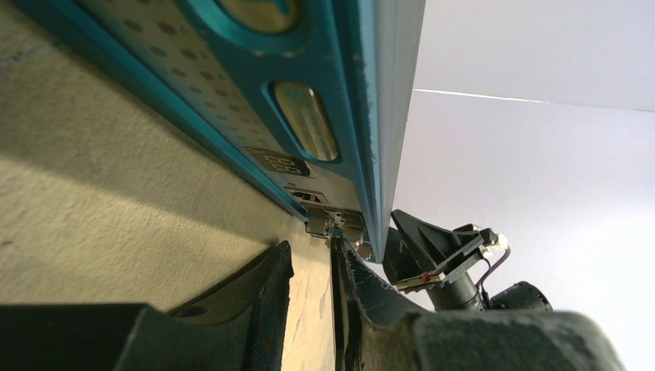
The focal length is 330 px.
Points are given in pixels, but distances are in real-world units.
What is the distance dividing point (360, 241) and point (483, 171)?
59.4 centimetres

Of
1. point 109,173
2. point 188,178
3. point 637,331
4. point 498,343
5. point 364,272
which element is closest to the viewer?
point 498,343

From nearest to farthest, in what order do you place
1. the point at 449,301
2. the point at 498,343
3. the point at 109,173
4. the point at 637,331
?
the point at 498,343 < the point at 109,173 < the point at 449,301 < the point at 637,331

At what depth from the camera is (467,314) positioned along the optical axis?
0.114ft

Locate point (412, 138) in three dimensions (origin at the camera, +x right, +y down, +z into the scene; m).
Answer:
(0.177, -0.109, 0.732)

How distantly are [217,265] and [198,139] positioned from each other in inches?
1.66

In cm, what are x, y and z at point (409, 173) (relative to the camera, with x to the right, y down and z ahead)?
(16.4, -3.2, 70.7)

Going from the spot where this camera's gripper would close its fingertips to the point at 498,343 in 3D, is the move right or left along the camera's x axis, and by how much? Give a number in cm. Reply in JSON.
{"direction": "right", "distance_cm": 2.4}

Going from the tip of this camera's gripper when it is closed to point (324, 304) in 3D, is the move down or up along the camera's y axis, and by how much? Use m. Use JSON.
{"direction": "down", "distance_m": 0.084}

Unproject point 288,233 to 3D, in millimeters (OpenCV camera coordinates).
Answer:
(-22, 22, 164)

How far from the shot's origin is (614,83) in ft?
1.938

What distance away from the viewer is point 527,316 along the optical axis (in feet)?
0.114

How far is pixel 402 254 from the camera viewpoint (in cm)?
43.7

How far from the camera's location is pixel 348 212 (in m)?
0.135

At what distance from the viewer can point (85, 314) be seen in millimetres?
33

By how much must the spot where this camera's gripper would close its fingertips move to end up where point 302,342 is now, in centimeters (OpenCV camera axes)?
(-1.4, 8.7, 9.1)

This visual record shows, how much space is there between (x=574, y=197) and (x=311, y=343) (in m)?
0.610

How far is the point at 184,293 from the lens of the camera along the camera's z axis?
85mm

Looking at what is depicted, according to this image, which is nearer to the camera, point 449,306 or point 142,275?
point 142,275

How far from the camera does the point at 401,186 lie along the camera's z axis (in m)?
0.702

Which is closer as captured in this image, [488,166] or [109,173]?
[109,173]

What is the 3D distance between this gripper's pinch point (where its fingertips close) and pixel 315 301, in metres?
0.129

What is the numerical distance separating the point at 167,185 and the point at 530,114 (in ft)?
2.606

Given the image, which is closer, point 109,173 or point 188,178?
point 109,173

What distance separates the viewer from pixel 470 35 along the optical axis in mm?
569

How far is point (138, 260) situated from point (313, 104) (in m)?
0.050

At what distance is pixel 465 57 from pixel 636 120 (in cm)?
37.8
